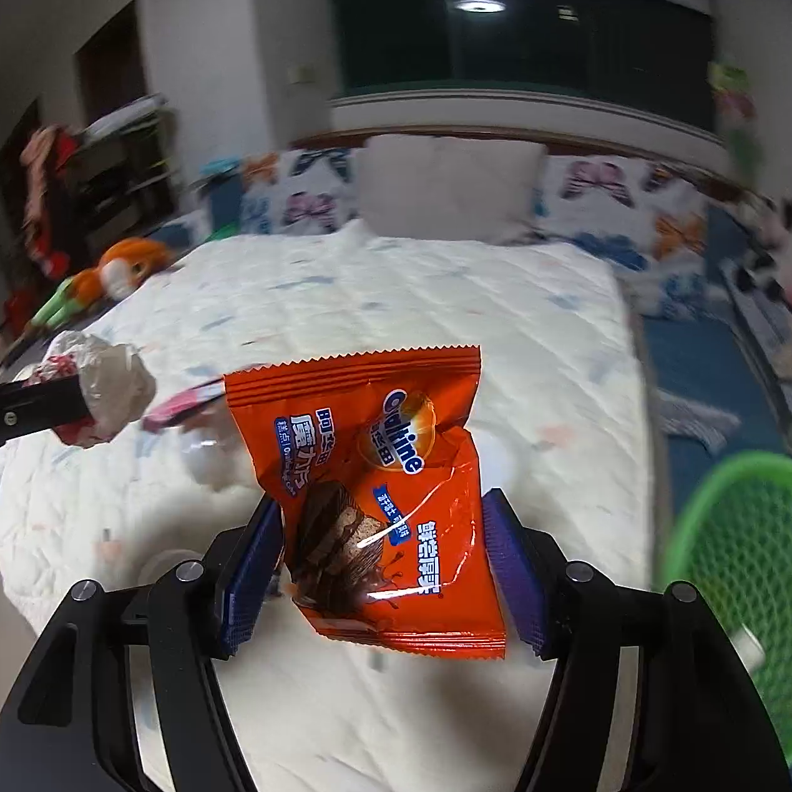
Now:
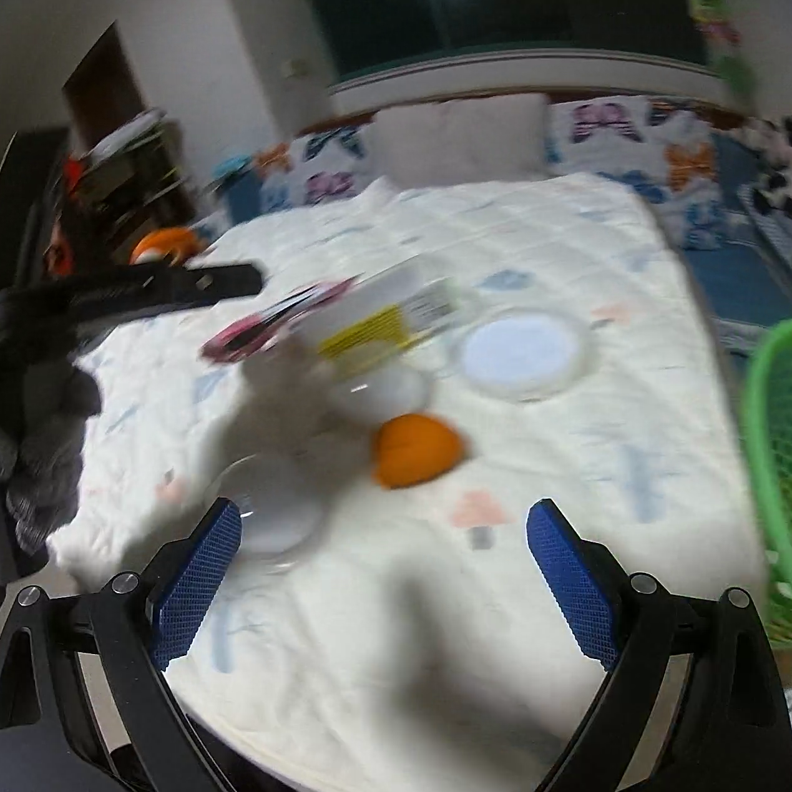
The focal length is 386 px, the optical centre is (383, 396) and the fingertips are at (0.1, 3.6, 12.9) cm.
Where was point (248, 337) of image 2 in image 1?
[186, 415]
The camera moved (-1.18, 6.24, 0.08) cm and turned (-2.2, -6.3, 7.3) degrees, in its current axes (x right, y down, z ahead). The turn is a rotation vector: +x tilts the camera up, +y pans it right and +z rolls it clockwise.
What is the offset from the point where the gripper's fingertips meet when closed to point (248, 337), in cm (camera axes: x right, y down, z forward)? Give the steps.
Same point in image 1: (186, 415)
Lens distortion: too large to triangulate
Estimated depth ≈ 24.1 cm
Right of the camera ≈ -8.9 cm
Down from the camera ≈ -3.9 cm
Offset = (right, down, depth) - fingertips = (-8.9, -3.9, 24.1) - (0.1, 3.6, 12.9) = (-9.0, -7.5, 11.2) cm
Would closing now pinch that exact spot? no
